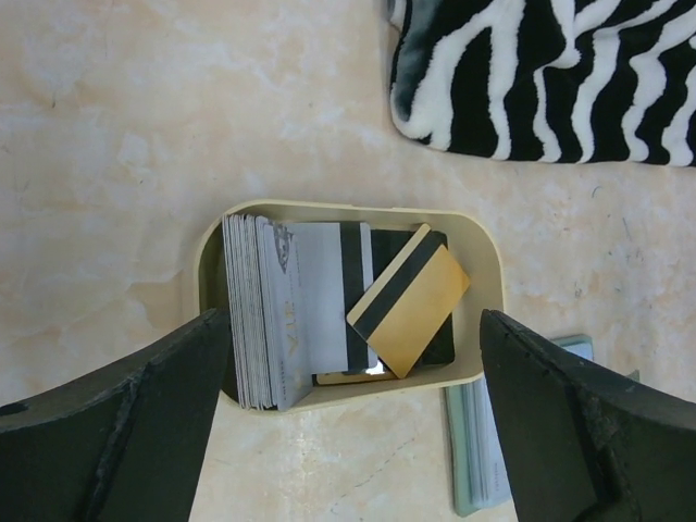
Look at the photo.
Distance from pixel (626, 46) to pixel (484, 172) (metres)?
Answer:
approx. 0.197 m
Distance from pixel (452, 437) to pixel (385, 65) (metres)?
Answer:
approx. 0.257 m
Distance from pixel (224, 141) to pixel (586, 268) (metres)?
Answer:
approx. 0.319 m
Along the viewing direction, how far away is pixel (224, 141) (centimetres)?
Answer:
approx. 26.3 cm
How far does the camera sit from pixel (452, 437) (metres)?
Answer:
approx. 0.312 m
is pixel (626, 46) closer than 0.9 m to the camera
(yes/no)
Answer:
yes
